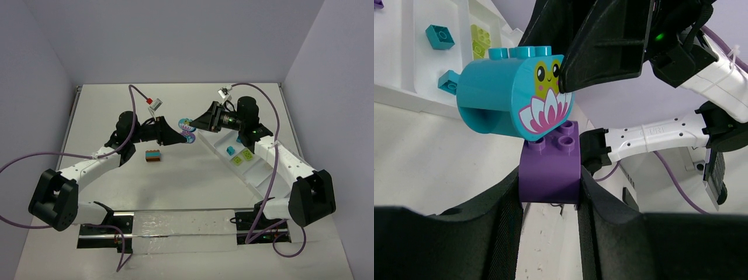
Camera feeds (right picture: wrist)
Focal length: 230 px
* **Euclidean distance the frog-printed teal brick near (503,98) to the purple brick near (549,169):** 4.6 cm
* **the frog-printed teal brick near (503,98) est. width:** 5.1 cm
* **distance from camera to the frog-printed teal brick near (503,98):** 9.4 cm
* **distance camera to the purple brick near (549,169):** 12.1 cm
